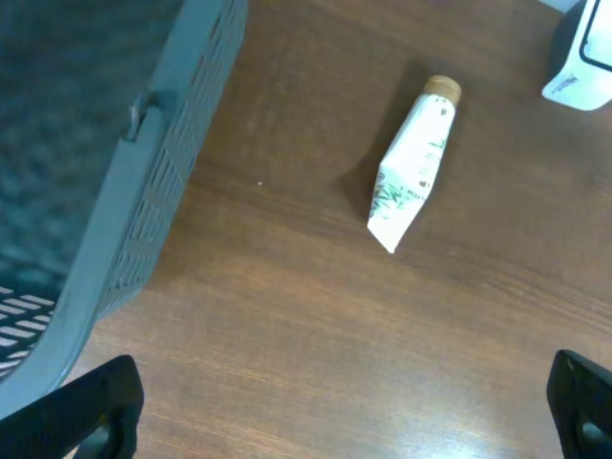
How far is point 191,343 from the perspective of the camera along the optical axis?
17.98 inches

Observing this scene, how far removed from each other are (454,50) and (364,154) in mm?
200

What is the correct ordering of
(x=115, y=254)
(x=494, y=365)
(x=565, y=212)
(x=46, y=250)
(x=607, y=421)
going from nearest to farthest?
(x=607, y=421)
(x=115, y=254)
(x=46, y=250)
(x=494, y=365)
(x=565, y=212)

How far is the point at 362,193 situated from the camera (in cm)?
49.8

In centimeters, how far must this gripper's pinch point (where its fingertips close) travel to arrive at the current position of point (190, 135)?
30.8

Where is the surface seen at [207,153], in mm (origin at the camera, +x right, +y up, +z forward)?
(-111, 86, 483)

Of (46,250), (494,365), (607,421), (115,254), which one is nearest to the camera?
(607,421)

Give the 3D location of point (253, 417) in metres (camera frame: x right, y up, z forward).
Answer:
(-0.056, -0.203, 0.453)

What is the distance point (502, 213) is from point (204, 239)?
14.59 inches

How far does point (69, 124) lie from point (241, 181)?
0.188 meters

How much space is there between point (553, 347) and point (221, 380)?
41.0cm

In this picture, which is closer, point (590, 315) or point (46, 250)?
point (46, 250)

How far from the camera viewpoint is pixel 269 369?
46.1cm

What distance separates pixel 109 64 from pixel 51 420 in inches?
19.28

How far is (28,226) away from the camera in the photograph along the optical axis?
448 mm

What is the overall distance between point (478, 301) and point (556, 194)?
7.37 inches

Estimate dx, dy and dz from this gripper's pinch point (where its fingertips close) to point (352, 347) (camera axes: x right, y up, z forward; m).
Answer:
(0.045, -0.102, 0.378)

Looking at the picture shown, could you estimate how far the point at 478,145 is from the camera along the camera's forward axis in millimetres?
524

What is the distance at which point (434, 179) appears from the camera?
1.675ft

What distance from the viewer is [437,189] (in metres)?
0.509

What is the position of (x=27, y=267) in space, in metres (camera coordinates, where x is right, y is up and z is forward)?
(-0.278, -0.038, 0.443)

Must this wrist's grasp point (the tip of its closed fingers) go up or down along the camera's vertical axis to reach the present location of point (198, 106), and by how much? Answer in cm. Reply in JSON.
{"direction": "up", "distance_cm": 13.2}

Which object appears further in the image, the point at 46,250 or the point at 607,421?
the point at 46,250

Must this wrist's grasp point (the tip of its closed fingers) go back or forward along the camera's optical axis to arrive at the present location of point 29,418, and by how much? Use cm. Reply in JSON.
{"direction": "back", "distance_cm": 2.3}

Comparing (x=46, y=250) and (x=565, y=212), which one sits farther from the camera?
(x=565, y=212)

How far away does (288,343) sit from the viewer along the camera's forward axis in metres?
0.467

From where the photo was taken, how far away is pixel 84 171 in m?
0.461
